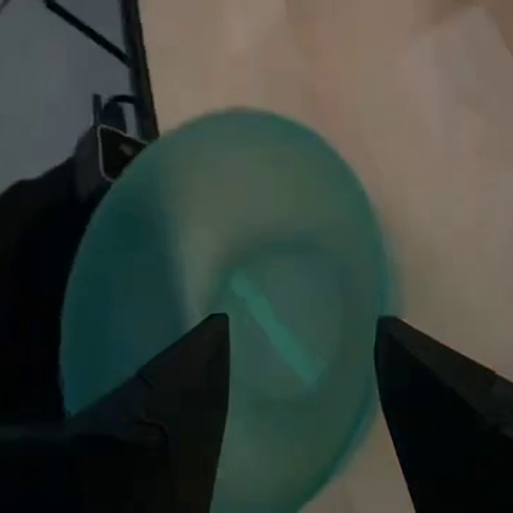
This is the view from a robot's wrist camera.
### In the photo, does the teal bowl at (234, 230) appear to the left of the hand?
Yes

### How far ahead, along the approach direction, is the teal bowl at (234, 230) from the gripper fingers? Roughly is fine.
6 inches

